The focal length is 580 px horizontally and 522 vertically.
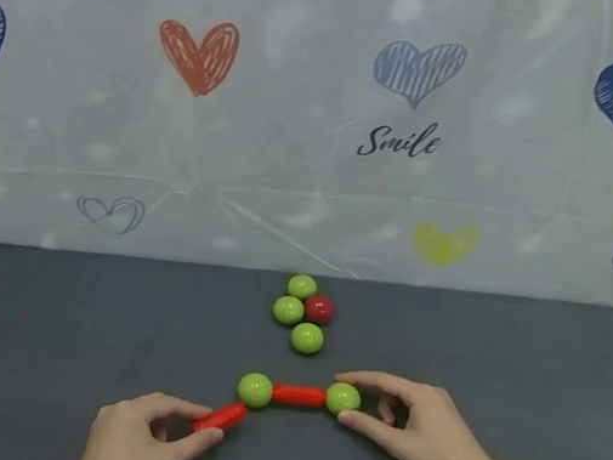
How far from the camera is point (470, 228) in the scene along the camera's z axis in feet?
2.26

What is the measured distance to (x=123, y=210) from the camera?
65.2 cm

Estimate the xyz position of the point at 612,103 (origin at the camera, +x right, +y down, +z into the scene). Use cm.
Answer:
(28.3, -13.2, 57.4)

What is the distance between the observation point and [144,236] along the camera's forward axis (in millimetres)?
685

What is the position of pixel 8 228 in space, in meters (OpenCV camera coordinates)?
(-0.365, -0.001, 0.666)

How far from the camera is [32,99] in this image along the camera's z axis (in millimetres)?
533

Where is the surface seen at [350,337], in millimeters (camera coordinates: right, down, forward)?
(47, 131, 656)

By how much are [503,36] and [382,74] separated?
4.23 inches

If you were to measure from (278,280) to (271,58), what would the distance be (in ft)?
1.02

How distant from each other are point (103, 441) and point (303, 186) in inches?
13.38

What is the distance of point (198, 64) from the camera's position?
51.5cm

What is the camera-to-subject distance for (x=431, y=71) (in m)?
0.54

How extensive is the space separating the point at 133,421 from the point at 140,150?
0.30 metres

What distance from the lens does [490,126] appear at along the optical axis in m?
0.59

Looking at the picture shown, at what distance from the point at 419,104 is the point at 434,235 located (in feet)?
0.65

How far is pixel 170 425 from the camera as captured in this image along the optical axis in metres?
0.51

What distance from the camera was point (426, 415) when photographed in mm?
531
